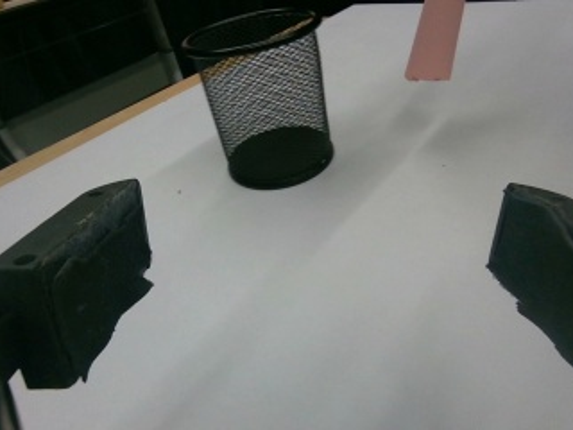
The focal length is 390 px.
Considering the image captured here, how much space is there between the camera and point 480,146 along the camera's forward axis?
0.275 metres

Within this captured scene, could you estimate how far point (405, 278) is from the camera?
194mm

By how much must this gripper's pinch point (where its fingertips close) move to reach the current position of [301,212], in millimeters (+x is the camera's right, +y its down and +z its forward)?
(-2, -4, 141)

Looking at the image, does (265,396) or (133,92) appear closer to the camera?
(265,396)

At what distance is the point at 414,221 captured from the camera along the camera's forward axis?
226 millimetres

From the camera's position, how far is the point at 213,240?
24.7 cm

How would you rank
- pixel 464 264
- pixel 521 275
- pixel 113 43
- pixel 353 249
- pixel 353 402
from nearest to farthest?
pixel 521 275 < pixel 353 402 < pixel 464 264 < pixel 353 249 < pixel 113 43

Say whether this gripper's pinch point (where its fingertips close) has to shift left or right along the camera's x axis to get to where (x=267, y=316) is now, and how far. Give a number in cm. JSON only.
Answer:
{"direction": "left", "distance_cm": 2.1}

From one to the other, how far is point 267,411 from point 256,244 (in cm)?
10.2

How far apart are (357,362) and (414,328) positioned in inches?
1.19

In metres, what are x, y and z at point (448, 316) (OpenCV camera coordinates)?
(0.073, 0.045, 0.173)

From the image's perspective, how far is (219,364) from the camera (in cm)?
17.6

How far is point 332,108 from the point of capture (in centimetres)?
37.0

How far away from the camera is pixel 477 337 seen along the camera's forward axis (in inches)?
6.37

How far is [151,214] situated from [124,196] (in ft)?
0.681

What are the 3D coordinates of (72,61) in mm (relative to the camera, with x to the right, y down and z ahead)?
(-875, -627, 1591)

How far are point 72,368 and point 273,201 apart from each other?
0.205m

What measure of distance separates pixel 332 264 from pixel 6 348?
16.4 cm

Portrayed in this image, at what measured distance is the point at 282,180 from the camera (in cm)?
27.6

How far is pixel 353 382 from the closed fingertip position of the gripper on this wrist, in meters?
0.082

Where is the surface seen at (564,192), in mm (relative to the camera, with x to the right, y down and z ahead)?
(161, -13, 221)

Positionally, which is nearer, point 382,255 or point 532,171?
point 382,255

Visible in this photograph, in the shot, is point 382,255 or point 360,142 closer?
point 382,255

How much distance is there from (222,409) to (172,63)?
1.889 meters

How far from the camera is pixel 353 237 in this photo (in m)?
0.224

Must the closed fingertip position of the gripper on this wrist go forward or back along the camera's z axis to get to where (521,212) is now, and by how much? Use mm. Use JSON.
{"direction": "back", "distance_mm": 28}

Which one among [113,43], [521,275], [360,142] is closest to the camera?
[521,275]
